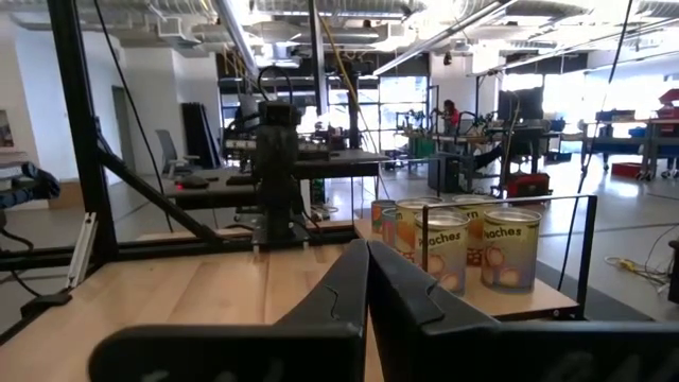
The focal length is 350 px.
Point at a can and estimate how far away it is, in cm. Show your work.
Position in the image: (510, 222)
Edges: (504, 291), (513, 209)
Apparent size = √((513 − 504)² + (291 − 209)²) = 82 px
Actual size ≈ 10.8 cm
Depth = focal length × actual size ÷ apparent size = 350 × 10.8 ÷ 82 = 46.1 cm
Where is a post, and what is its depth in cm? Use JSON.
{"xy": [67, 33], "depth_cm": 61.8}
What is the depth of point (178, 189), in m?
1.137
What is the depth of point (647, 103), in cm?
500.9
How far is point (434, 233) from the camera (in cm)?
41.9
